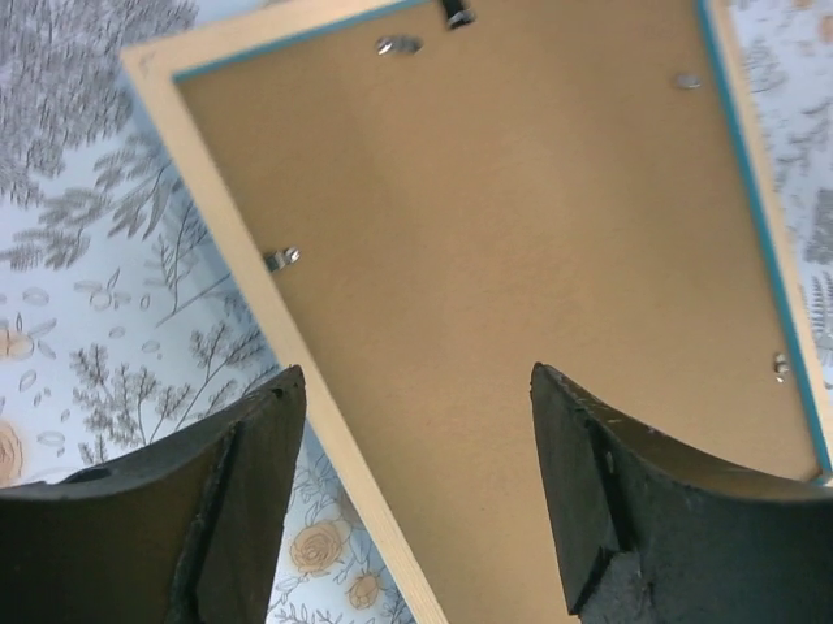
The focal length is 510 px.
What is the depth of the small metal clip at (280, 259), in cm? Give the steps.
Physical size ≈ 1.6 cm
Endpoints: (266, 264), (300, 254)
Apparent size = √((300 − 266)² + (264 − 254)²) = 35 px
Distance = focal length × physical size ÷ apparent size = 510 × 1.6 ÷ 35 = 23.3 cm
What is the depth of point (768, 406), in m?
0.37
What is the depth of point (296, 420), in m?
0.14
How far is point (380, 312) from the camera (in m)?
0.26
